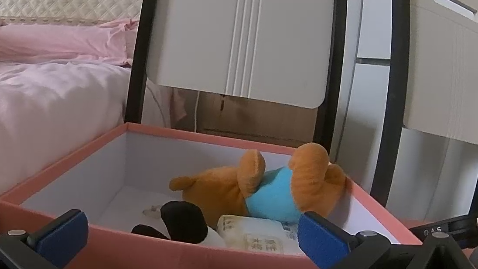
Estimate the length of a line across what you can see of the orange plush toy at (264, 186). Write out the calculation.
True size ≈ 19.8 cm
Endpoints: (182, 196), (345, 177)
Apparent size = √((345 - 182)² + (196 - 177)²) = 164 px
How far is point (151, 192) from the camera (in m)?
0.51
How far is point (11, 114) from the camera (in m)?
0.25
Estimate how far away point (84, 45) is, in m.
0.91
